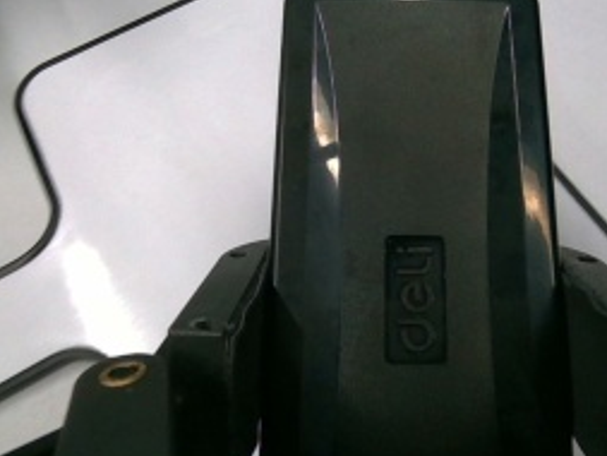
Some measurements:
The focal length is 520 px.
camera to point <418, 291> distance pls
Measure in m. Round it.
0.07 metres.
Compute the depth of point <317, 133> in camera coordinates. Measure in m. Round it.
0.08 metres.
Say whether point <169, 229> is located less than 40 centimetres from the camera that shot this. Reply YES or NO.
YES.
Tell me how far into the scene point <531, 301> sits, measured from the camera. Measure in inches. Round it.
3 inches.
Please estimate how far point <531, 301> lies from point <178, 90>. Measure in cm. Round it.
18 centimetres.
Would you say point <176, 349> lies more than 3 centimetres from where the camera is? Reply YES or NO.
YES.
